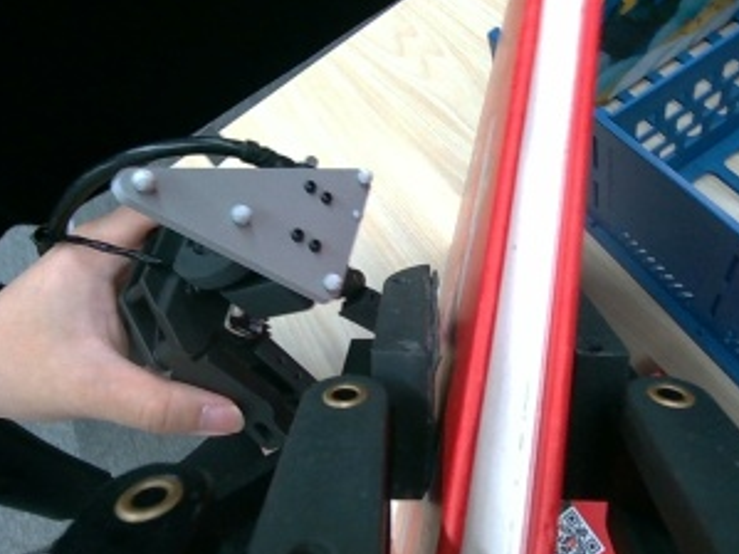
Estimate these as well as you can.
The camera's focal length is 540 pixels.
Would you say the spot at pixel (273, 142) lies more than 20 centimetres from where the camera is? yes
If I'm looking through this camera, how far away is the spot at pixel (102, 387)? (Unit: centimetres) 20.2 centimetres
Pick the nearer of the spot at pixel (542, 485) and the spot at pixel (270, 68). the spot at pixel (542, 485)
